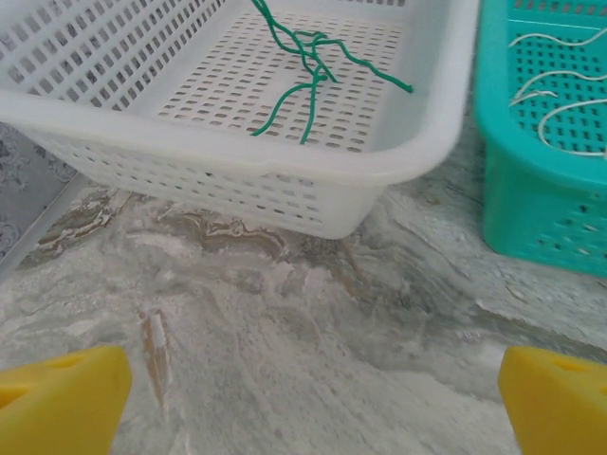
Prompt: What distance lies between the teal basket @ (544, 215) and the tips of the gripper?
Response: around 134 millimetres

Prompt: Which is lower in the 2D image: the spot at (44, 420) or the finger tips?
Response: the spot at (44, 420)

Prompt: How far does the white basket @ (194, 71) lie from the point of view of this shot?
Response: around 338 millimetres

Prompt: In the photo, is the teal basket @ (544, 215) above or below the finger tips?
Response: above

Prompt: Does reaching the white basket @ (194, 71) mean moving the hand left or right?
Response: left

